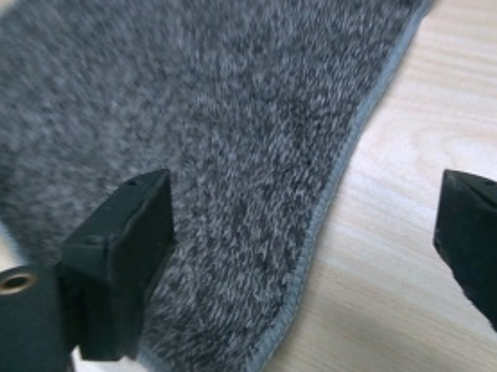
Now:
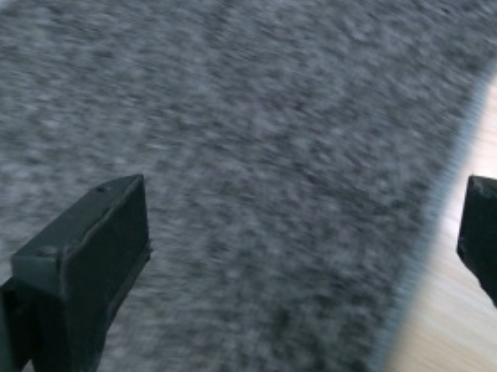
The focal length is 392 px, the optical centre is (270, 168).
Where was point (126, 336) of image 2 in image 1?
hidden
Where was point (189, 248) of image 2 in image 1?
hidden
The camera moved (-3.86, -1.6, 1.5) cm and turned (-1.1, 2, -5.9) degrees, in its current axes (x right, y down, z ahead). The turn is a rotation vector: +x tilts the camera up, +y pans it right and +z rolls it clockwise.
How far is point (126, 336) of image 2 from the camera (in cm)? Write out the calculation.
Same point in image 1: hidden, so can't triangulate
Depth by eye ≈ 14.4 cm
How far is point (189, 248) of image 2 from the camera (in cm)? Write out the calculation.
Same point in image 1: hidden, so can't triangulate
Depth by eye ≈ 15.7 cm
